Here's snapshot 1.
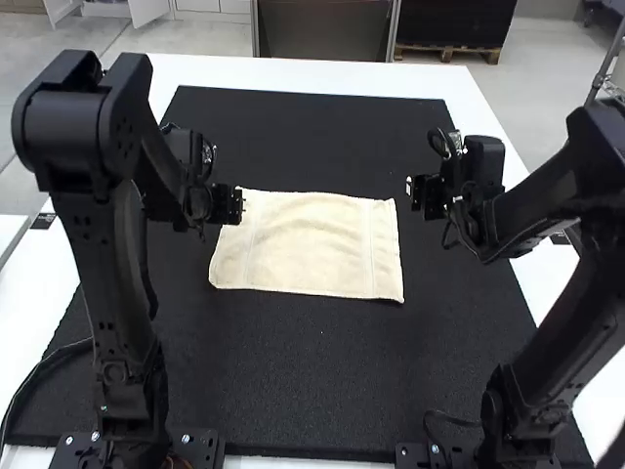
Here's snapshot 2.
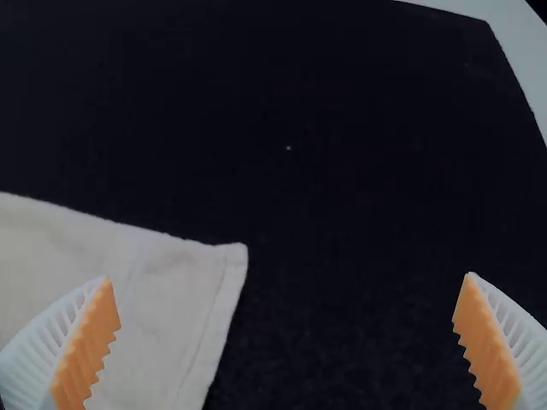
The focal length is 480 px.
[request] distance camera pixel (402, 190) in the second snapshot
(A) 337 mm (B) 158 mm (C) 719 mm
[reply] (A)
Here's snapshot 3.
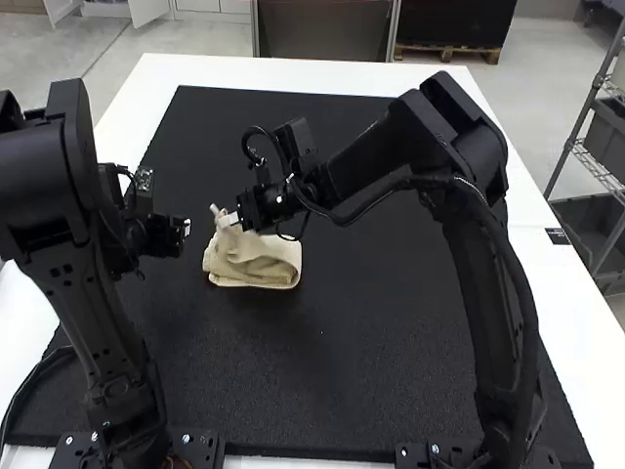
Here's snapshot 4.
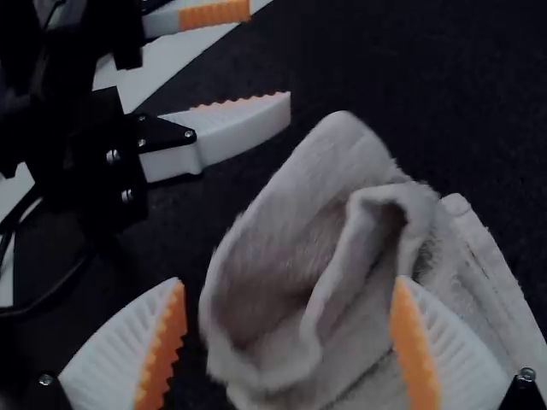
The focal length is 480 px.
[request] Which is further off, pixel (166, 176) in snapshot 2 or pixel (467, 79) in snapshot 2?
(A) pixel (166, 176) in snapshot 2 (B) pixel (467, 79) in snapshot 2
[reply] (B)
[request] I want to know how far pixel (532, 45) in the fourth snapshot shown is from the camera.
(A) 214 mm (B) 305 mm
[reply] (A)
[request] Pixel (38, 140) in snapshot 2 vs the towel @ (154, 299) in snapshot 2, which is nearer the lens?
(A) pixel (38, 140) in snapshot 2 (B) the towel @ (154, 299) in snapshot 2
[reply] (B)
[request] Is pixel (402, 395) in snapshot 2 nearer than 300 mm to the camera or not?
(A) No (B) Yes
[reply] (B)
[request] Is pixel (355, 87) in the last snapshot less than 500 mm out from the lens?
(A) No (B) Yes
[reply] (B)
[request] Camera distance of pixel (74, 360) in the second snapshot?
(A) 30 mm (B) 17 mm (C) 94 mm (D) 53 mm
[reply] (C)
